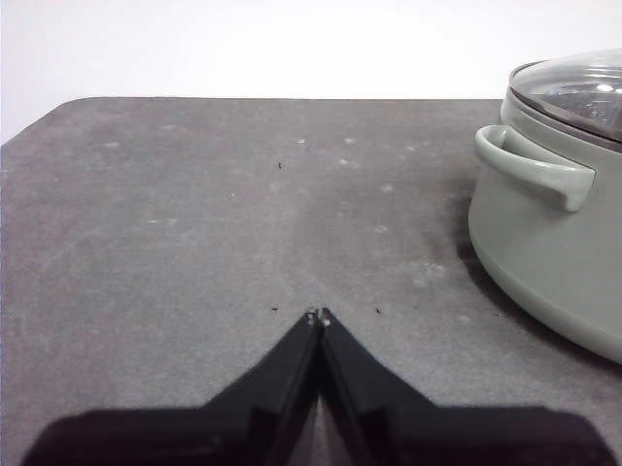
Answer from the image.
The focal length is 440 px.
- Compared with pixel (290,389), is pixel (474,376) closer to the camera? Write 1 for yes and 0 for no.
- 0
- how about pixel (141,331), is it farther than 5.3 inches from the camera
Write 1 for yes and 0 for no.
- 1
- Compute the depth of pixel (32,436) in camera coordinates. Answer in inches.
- It's roughly 9.1 inches from the lens.
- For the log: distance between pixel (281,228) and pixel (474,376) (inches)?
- They're about 8.2 inches apart.
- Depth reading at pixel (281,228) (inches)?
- About 16.0 inches.
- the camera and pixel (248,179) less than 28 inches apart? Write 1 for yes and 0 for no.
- 1
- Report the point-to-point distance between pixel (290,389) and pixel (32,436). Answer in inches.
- Estimated: 8.6 inches.
